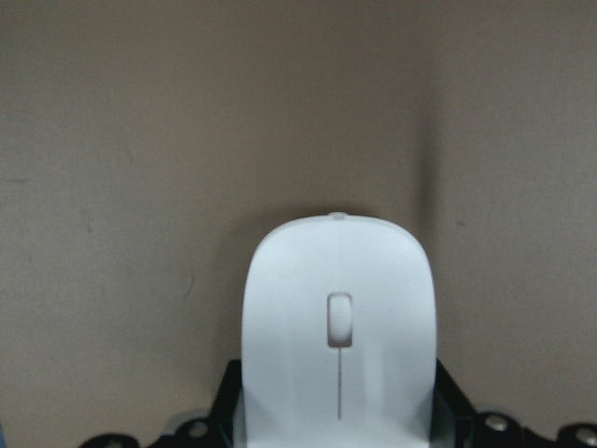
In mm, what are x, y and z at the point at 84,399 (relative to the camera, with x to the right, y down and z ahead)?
(-80, 65, 160)

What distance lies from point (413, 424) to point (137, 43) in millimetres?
140

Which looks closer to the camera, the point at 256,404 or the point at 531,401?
the point at 256,404

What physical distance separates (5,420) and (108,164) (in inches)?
4.35

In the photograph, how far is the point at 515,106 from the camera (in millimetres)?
129

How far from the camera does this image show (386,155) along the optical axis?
134 mm

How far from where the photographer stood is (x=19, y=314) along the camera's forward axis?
150 millimetres

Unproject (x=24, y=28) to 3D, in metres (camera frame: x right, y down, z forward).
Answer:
(-0.080, -0.057, 0.124)

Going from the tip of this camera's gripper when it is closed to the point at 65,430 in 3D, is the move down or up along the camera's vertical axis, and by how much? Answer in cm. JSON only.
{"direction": "down", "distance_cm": 2.1}

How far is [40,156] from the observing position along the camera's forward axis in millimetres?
135

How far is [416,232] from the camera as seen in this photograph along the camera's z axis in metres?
0.14

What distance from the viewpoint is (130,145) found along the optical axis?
0.13 m

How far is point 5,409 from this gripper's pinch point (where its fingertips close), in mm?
123

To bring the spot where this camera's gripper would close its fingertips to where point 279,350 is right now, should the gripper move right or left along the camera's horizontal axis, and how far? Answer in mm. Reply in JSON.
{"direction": "left", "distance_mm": 18}

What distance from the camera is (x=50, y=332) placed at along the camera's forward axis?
0.500ft

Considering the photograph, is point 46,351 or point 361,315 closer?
point 361,315

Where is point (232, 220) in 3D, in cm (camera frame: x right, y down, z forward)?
(-2.2, -0.1, 14.0)

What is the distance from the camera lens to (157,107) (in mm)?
130

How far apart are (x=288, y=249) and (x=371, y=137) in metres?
0.04

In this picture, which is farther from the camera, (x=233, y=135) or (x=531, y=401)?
(x=531, y=401)

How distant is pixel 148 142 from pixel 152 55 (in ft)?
0.08

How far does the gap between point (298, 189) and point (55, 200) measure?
7.8 centimetres

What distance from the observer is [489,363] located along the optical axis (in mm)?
154

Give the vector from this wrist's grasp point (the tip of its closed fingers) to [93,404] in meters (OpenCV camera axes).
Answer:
(-0.088, 0.009, 0.000)

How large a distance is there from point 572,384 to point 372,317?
0.284ft
